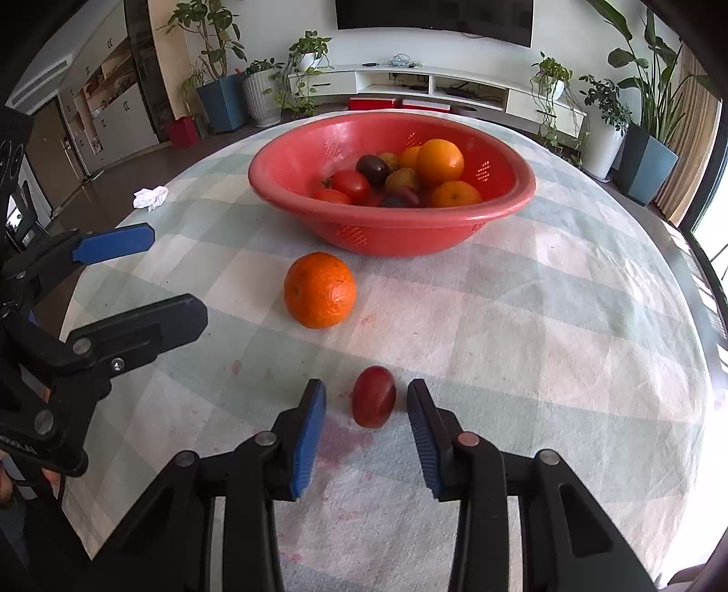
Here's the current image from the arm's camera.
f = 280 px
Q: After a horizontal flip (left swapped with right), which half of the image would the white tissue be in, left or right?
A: right
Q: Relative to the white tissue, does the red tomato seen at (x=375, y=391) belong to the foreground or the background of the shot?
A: the foreground
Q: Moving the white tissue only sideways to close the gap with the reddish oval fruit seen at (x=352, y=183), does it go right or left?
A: right
